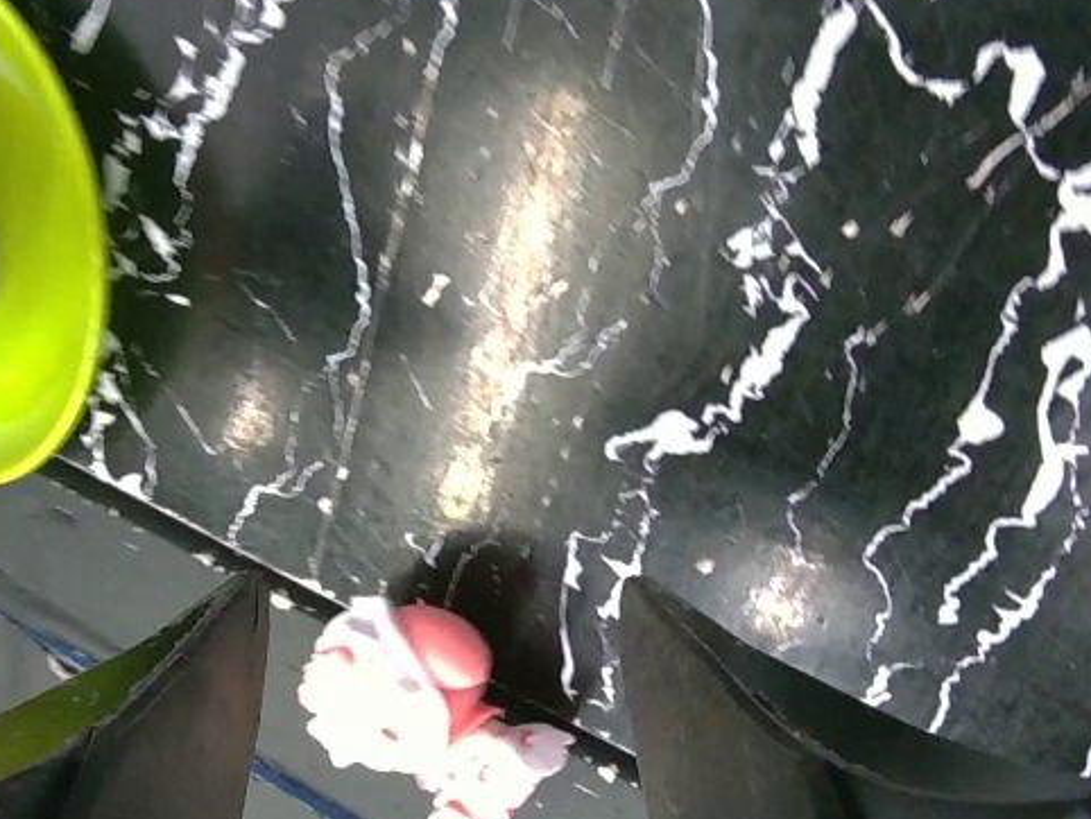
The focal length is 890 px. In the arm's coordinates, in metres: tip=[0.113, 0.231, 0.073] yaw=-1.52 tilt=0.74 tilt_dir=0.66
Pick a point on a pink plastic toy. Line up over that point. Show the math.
Pink plastic toy: at (394, 677)
Spot straight below the gripper: (573, 499)
Gap right in the image ≈ -0.025 m
Gap up in the image ≈ -0.033 m
Image right, in the arm's axes = (cos(yaw), sin(yaw)) = (cos(-1.52), sin(-1.52)) = (0.051, -0.999)
Image up, in the arm's axes = (-sin(yaw), cos(yaw)) = (0.999, 0.051)
Move = gap right × image right + gap up × image up = -0.025 × (0.051, -0.999) + (-0.033) × (0.999, 0.051) = (-0.034, 0.023) m
Target = tip + move = (0.113, 0.231) + (-0.034, 0.023) = (0.079, 0.254) m
Distance to move = √((-0.034)² + 0.023²) = 0.041 m
Lined up to begin with (within 0.02 m)? 0.041 ≥ 0.02, so no
